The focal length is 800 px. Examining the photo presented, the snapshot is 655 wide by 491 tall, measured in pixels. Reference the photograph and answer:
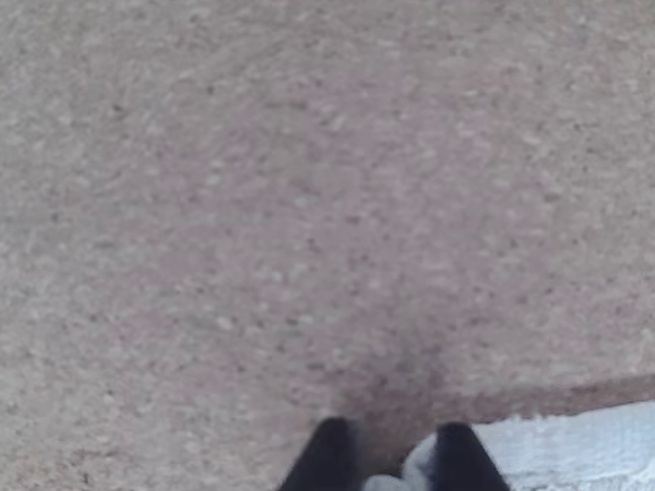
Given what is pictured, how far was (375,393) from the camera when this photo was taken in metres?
0.100

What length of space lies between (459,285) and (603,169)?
0.91 inches

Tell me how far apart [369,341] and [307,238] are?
0.050 feet

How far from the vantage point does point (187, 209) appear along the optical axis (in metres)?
0.096

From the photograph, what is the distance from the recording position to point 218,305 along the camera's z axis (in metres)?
0.098

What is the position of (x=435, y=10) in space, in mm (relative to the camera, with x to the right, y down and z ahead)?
(12, -28, 90)

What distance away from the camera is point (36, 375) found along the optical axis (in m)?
0.102

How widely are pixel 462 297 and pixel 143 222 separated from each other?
1.61 inches

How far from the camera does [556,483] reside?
9.6cm

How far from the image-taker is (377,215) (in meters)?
0.095

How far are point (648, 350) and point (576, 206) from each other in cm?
2.2

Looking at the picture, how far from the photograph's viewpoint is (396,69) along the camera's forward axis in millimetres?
92

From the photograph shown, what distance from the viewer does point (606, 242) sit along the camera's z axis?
0.095 m

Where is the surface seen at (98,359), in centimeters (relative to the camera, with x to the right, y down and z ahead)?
(-3.1, 1.5, 10.1)

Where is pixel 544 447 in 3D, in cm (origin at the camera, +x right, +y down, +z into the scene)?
(2.8, 2.6, 9.7)

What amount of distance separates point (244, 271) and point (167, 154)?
0.017m

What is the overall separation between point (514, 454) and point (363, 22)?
0.057 meters

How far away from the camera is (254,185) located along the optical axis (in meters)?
0.095
